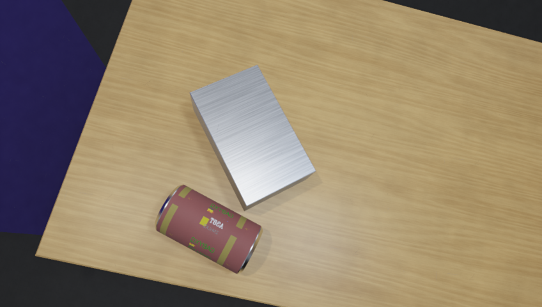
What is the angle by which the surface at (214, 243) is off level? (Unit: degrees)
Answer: 24°.
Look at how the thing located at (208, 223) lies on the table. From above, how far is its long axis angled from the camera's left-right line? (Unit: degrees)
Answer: 27°.
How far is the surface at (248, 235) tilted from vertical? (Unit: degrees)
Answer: 67°.
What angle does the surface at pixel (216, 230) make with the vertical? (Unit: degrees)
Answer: 89°.
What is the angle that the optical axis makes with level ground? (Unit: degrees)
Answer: 73°.
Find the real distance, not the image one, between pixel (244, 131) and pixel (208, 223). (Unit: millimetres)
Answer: 125mm.
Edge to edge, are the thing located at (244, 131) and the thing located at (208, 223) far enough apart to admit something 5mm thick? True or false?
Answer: True.
